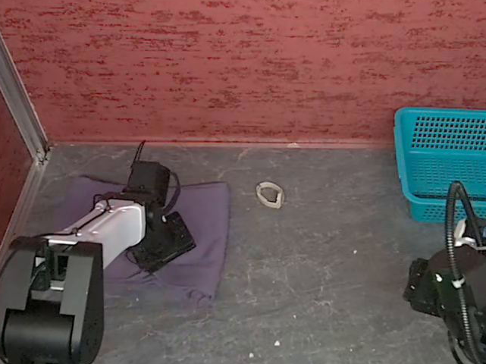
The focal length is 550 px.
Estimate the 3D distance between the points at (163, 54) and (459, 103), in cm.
62.7
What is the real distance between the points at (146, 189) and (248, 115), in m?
0.427
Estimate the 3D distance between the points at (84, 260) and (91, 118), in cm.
74.2
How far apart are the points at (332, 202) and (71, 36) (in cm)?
60.6
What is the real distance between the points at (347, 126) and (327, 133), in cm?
4.7
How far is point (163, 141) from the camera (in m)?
1.252
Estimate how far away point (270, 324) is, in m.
0.966
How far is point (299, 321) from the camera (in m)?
0.967
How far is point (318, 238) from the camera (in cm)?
108.2
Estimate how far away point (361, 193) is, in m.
1.158
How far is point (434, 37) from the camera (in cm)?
105.0
